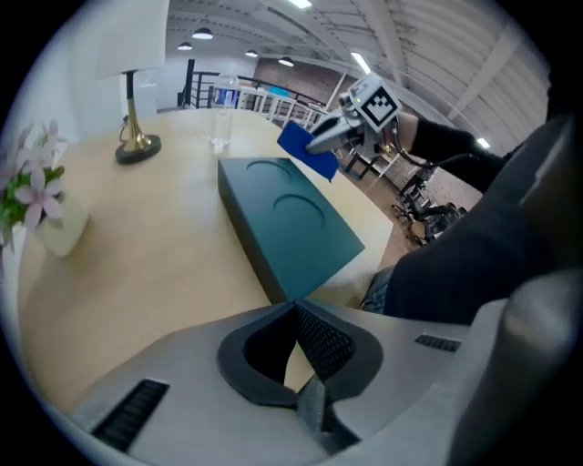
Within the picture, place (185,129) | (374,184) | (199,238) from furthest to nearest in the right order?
(374,184), (185,129), (199,238)

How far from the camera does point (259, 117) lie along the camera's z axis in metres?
0.62

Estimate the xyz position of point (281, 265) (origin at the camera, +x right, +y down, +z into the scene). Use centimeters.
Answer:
(-1.1, 3.6, 13.9)

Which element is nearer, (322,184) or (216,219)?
(216,219)

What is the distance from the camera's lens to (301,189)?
0.22 meters

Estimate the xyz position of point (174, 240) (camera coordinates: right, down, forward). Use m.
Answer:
(-0.170, 0.015, 0.163)

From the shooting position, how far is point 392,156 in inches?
127.15

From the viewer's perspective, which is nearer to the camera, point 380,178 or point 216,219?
point 216,219

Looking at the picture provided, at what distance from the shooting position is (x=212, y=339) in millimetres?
47

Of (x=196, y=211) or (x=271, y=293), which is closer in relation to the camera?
(x=271, y=293)

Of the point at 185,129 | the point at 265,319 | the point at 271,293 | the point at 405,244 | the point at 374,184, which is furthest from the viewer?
the point at 374,184

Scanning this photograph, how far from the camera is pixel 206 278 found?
0.16 m

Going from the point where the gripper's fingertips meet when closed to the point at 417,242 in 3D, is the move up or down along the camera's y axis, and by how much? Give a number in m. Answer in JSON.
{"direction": "down", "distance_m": 0.208}

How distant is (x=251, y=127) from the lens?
0.50 m

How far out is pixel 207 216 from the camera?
206 millimetres

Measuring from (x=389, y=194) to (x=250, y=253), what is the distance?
13.367ft

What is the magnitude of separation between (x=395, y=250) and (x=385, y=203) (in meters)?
1.31

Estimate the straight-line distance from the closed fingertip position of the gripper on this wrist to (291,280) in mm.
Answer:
25

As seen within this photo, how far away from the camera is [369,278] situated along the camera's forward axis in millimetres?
261

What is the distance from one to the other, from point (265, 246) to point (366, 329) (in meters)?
0.12

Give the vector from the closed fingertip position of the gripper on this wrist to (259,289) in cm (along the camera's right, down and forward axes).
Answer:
(-5.3, 2.8, 6.5)

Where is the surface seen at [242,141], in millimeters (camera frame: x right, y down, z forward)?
(-166, -297, 398)

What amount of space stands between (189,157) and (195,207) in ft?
0.59

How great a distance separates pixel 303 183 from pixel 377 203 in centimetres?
282.5

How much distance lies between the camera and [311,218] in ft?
0.63

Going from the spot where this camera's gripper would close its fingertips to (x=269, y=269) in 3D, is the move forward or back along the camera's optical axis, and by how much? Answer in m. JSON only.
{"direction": "forward", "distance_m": 0.028}

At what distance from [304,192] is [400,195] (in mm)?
4758
